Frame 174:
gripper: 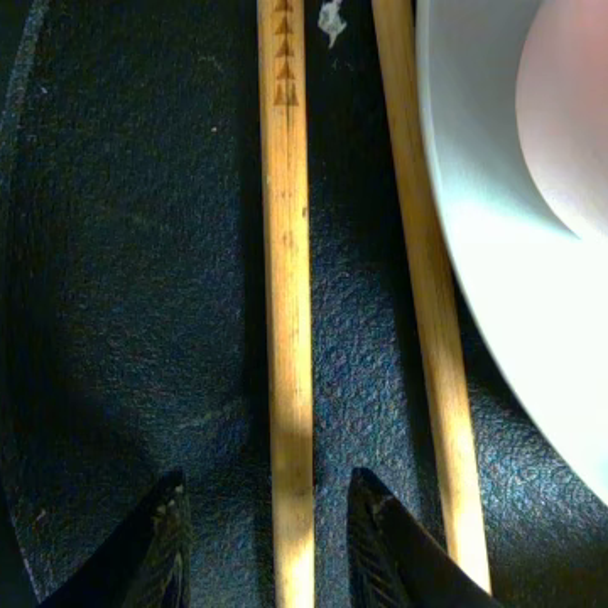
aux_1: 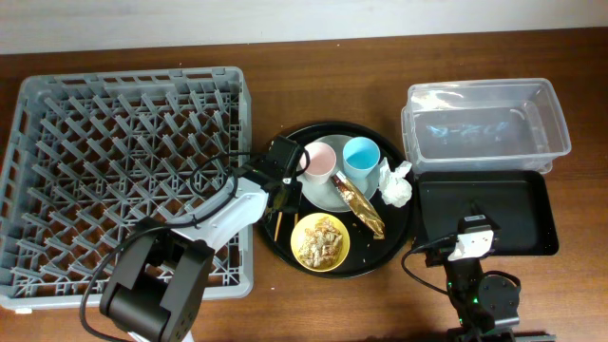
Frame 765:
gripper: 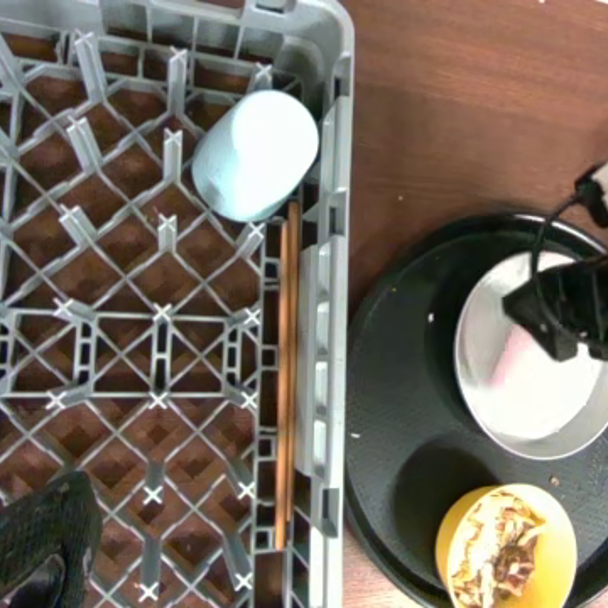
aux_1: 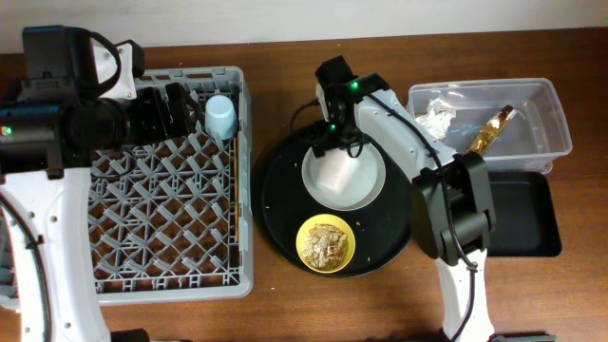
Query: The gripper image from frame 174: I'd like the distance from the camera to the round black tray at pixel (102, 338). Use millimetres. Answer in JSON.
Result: {"value_mm": 103}
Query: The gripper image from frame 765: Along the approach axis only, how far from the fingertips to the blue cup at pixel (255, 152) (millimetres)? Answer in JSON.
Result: {"value_mm": 273}
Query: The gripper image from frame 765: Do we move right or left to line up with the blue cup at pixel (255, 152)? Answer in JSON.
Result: {"value": "left"}
